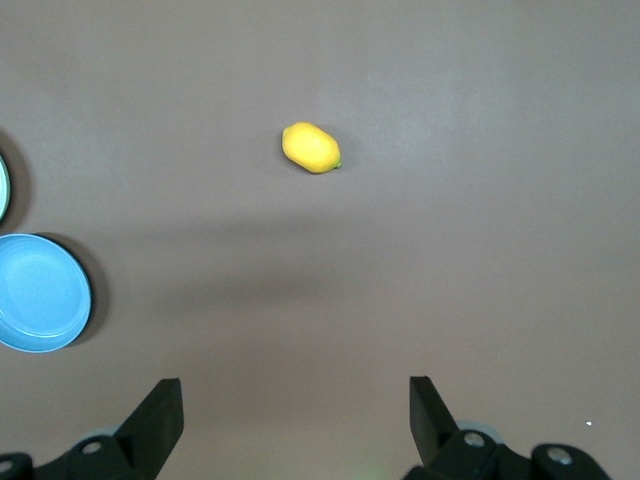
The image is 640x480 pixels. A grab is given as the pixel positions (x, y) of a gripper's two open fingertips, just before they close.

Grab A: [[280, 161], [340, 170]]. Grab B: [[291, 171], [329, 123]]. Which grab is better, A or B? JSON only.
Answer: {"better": "B", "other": "slips"}

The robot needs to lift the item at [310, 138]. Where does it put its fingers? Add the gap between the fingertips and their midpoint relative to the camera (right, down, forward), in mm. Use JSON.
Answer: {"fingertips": [[299, 172], [326, 125]], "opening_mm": 78, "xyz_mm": [-14, -134, 562]}

